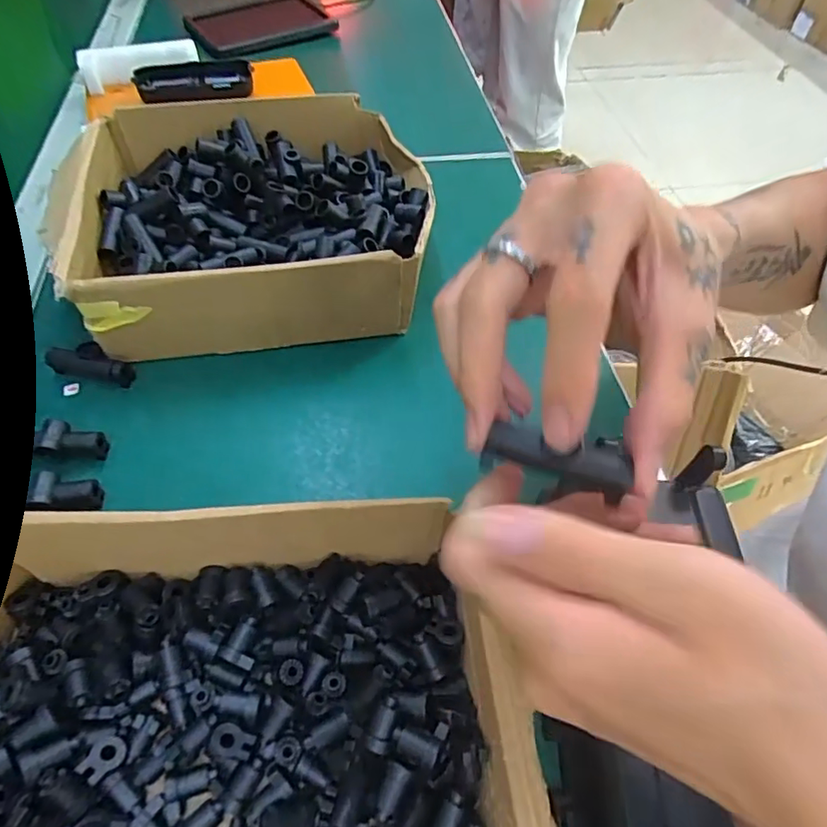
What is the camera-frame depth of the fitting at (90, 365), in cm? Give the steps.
Edges: (45, 354), (135, 371)
Real size across the view ≈ 5.9 cm
Apparent size = √((135 - 45)² + (371 - 354)²) = 92 px
Focal length ≈ 540 px
Distance from the camera = focal length × real size / apparent size = 540 × 5.9 / 92 = 34.6 cm
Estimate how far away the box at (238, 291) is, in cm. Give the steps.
Edges: (42, 238), (436, 202)
Real size across the view ≈ 29.7 cm
Apparent size = √((436 - 42)² + (238 - 202)²) = 396 px
Distance from the camera = focal length × real size / apparent size = 540 × 29.7 / 396 = 40.5 cm
